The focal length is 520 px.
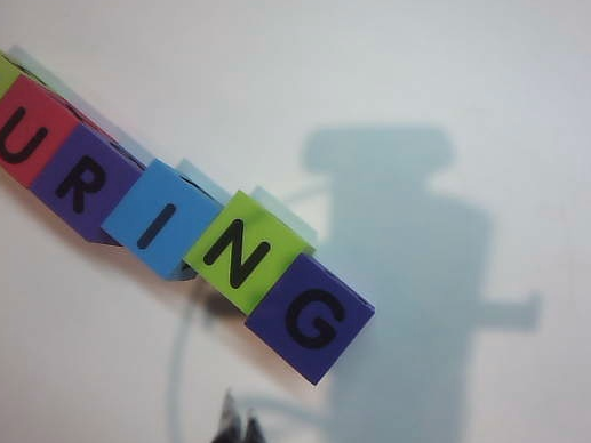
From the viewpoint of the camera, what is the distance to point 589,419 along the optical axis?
0.295 metres

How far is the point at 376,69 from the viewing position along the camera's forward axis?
33.4cm

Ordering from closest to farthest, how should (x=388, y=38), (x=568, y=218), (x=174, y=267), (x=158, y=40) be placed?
(x=174, y=267)
(x=568, y=218)
(x=388, y=38)
(x=158, y=40)

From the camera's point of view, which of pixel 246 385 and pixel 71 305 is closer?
pixel 246 385

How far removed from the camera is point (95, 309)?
13.54 inches

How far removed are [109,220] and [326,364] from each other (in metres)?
0.145

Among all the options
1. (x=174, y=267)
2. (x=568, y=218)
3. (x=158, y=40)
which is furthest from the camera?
(x=158, y=40)

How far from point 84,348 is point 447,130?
0.895ft

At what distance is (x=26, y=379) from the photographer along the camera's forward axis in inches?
13.60

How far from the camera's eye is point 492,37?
326 millimetres

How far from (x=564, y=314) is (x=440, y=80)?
0.518ft

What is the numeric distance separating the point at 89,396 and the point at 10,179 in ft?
0.523

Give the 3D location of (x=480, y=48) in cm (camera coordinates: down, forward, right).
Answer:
(-10.7, 32.6, 11.5)

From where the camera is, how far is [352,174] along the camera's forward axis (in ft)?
1.080

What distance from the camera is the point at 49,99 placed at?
12.16 inches

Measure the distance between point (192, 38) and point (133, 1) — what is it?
0.053 meters

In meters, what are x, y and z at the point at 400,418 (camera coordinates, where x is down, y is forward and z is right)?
(0.117, 0.309, 0.062)

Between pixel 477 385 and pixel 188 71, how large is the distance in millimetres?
271

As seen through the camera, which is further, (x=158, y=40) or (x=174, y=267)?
(x=158, y=40)

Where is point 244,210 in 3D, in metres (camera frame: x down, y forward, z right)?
(-0.006, 0.284, -0.028)

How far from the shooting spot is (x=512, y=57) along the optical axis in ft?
1.058

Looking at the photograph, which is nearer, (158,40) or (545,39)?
(545,39)

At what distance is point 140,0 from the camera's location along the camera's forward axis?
1.193 ft
